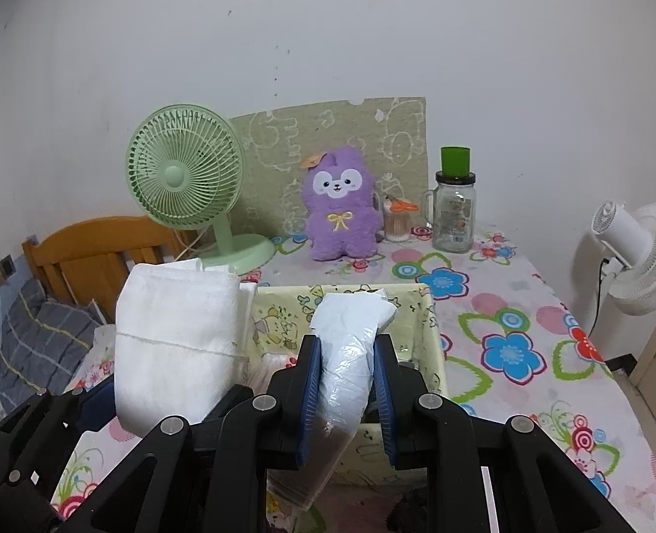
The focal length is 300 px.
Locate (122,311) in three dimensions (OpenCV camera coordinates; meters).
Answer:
(-0.097, 0.021, 0.117)

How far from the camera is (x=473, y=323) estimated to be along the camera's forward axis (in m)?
0.343

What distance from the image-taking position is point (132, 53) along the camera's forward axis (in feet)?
1.596

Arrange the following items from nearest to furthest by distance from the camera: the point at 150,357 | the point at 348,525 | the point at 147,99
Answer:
the point at 150,357, the point at 348,525, the point at 147,99

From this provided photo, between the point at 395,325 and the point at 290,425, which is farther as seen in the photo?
the point at 395,325

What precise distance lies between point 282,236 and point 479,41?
0.615m

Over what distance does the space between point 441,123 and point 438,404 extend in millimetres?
599

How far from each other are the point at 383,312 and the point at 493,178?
1.958 feet

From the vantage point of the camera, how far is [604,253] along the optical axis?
589 millimetres

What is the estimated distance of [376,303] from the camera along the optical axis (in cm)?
12.6

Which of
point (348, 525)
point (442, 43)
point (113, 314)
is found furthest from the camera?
point (113, 314)

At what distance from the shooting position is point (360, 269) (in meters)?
0.501

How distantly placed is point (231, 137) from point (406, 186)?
36.9 cm

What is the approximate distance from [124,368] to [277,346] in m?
0.217

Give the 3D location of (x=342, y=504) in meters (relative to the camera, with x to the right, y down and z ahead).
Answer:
(0.008, 0.184, 0.180)

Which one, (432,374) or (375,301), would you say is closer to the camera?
(375,301)

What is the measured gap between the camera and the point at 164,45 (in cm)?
48.4

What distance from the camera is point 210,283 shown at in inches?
4.61

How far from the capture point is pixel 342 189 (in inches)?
20.74

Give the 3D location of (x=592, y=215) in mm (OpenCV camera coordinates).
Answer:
(687, -137, 555)

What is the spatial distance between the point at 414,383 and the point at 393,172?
0.570 m

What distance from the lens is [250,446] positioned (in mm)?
60

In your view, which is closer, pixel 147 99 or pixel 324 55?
pixel 324 55
